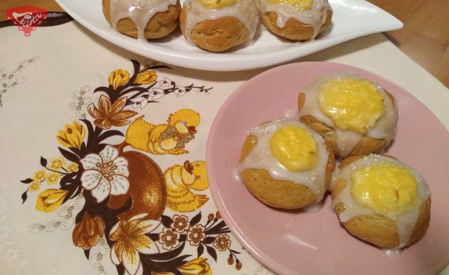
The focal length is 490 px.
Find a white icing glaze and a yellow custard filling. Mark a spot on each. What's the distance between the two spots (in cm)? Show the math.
White icing glaze: pixel (363, 210), depth ≈ 34.9 cm
Yellow custard filling: pixel (351, 103), depth ≈ 38.2 cm
Gap across the image ≈ 7.9 cm
Depth gap = 38.2 − 34.9 = 3.3 cm
Straight-line distance = √(gap across the image² + depth gap²) = √(7.9² + 3.3²) = 8.6 cm
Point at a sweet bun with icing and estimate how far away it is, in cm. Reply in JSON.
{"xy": [381, 200], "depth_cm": 34.6}
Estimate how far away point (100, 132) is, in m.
0.434
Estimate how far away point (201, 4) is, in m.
0.451
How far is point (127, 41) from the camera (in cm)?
45.7
